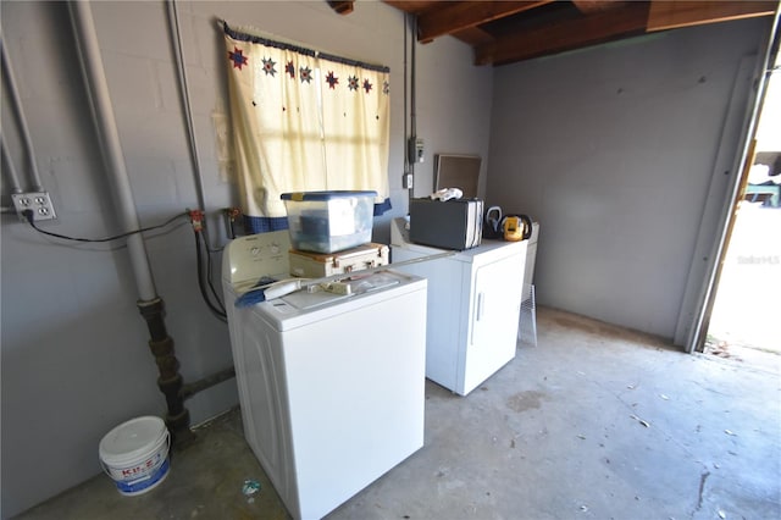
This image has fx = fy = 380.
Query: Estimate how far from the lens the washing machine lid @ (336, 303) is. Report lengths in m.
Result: 1.45
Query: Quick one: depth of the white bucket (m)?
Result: 1.69
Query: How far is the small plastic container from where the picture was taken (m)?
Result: 1.62
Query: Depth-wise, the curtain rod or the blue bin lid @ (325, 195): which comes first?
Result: blue bin lid
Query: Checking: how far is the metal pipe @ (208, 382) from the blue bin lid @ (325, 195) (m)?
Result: 1.30
